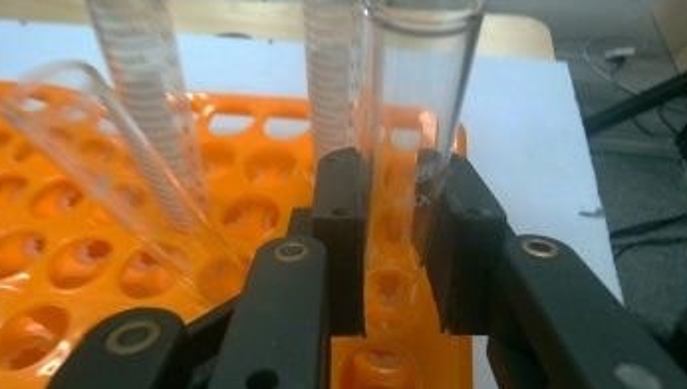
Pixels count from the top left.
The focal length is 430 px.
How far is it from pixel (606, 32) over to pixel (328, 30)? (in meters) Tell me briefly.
The estimated distance from pixel (328, 30) to pixel (606, 32) is 1.873m.
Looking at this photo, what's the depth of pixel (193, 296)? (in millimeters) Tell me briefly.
The camera sees pixel (193, 296) at a depth of 107mm.
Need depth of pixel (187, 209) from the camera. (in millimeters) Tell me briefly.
The z-distance from the camera to pixel (187, 209) is 113mm.
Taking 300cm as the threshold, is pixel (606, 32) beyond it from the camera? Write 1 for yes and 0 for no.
0
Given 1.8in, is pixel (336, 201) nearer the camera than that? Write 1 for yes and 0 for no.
0
